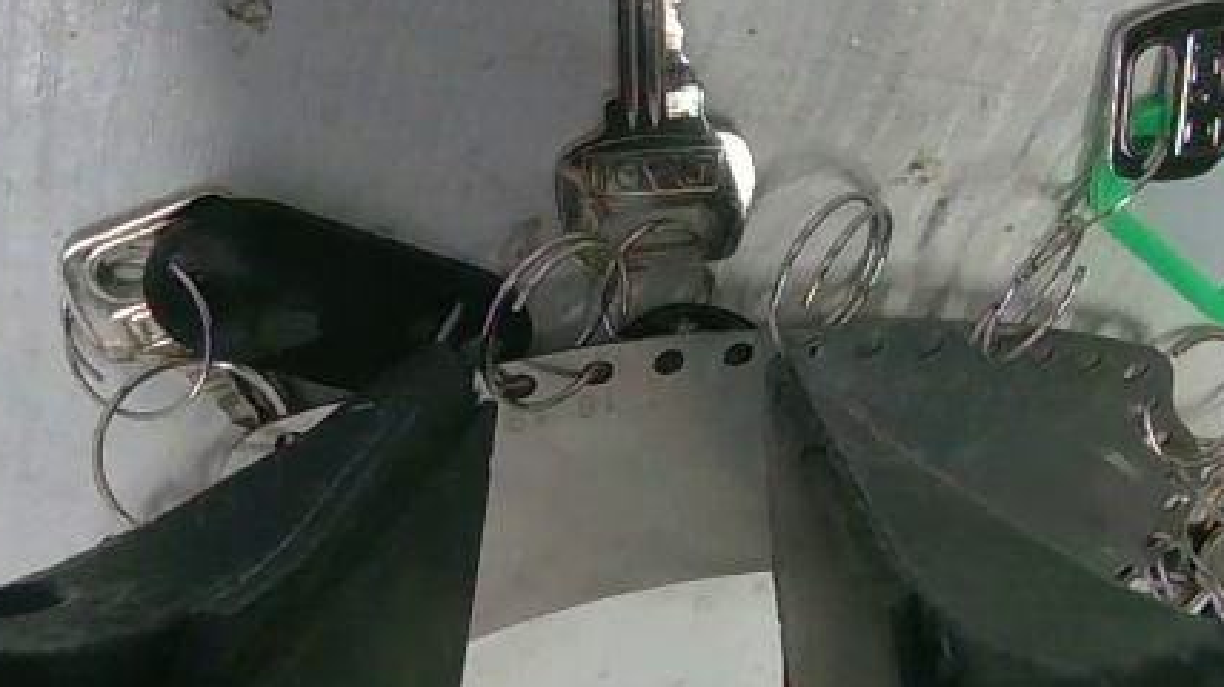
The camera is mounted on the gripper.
Prompt: If a robot asked for the rightmost of the green tag at pixel (1216, 227) and the black-tagged key at pixel (333, 299) picked the green tag at pixel (1216, 227), did it make a mistake?
Response: no

Prompt: Tapping the green tag at pixel (1216, 227) on its left edge sends it which way, away from the centre or toward the centre of the image?
Response: away from the centre

Prompt: Suppose a half-photo thumbnail must exclude the black-tagged key at pixel (333, 299). Which half, left or right, should it show?
Response: right

